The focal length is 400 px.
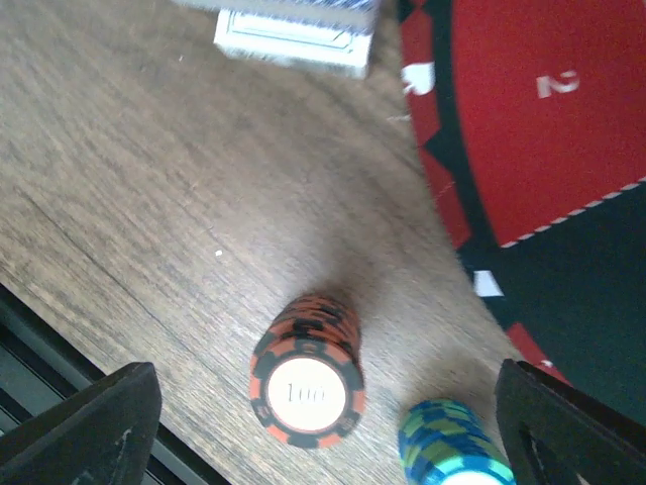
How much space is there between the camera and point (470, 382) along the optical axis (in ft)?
0.589

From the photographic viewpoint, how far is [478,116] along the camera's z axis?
0.168 meters

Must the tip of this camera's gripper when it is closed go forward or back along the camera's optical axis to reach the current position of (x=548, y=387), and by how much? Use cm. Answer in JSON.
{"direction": "back", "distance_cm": 2.0}

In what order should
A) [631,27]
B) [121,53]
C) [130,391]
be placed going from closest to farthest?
[130,391] < [631,27] < [121,53]

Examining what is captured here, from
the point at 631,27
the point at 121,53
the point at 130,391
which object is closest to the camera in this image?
the point at 130,391

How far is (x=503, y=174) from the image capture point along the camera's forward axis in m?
0.168

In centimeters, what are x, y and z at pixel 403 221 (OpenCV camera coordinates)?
(3.7, -0.9, 17.8)

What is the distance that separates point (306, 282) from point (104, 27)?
0.517ft

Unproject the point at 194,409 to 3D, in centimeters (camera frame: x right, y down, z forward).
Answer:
(-6.5, 8.5, 20.0)

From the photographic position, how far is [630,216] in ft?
0.533

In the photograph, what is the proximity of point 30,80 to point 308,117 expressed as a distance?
5.67 inches

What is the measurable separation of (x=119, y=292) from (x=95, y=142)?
0.249ft

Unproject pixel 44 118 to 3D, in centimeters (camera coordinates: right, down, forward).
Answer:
(-14.0, -6.3, 19.8)

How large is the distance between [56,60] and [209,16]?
0.082 meters

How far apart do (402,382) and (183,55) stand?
0.610 feet

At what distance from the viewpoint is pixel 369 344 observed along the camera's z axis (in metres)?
0.185

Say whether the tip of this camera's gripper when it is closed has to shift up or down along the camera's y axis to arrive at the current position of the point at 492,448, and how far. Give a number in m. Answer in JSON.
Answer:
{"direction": "down", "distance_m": 0.044}

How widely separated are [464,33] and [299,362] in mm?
149

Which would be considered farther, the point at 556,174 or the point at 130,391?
the point at 556,174

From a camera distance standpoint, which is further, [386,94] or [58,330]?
[58,330]

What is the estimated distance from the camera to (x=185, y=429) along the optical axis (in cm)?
20.1

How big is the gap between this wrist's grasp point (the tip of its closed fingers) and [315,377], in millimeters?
37

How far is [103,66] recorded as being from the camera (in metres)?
0.191

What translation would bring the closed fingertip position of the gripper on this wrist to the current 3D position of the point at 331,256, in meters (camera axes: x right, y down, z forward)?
(0.003, -0.028, 0.089)

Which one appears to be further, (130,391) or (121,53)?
(121,53)

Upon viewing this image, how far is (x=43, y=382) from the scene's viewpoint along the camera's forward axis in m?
0.208

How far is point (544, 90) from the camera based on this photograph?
16.3cm
